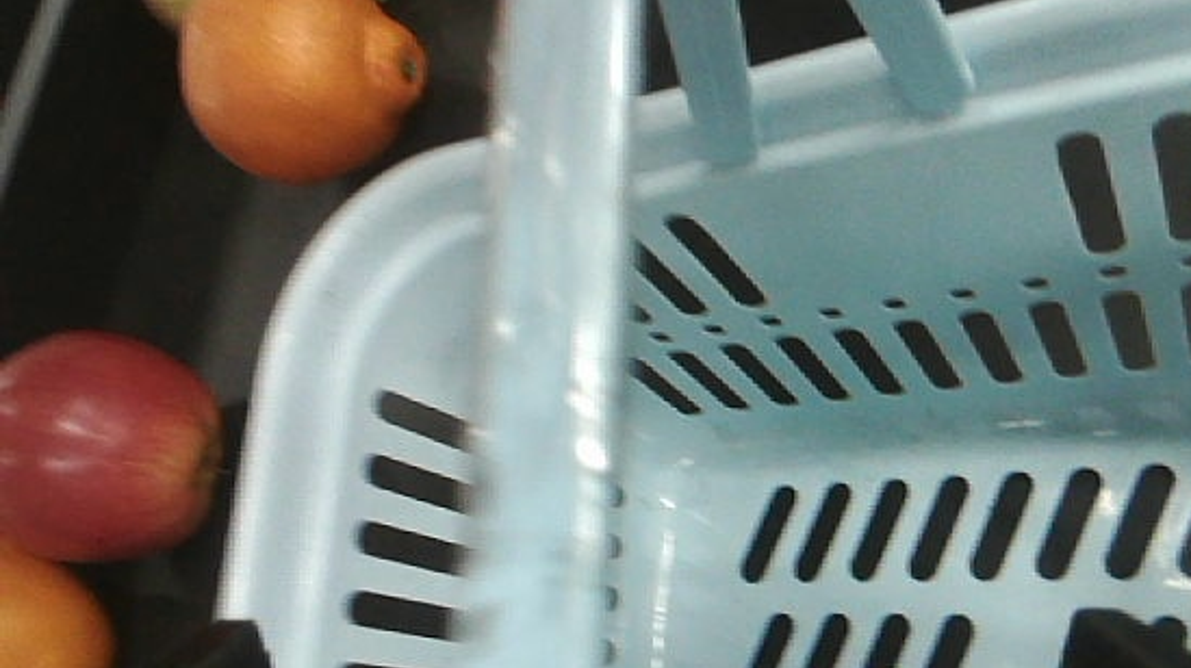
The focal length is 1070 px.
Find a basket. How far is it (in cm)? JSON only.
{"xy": [662, 571], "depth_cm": 34.4}
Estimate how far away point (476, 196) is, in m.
0.24
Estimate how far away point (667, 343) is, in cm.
29.3
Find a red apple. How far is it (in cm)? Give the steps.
Location: (109, 426)
Edges: (110, 335), (110, 558)
Apparent size = 558 - 335 = 223 px
Actual size ≈ 8.9 cm
Depth = focal length · actual size / apparent size = 1070 · 8.9 / 223 = 42.7 cm
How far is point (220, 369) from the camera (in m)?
0.50
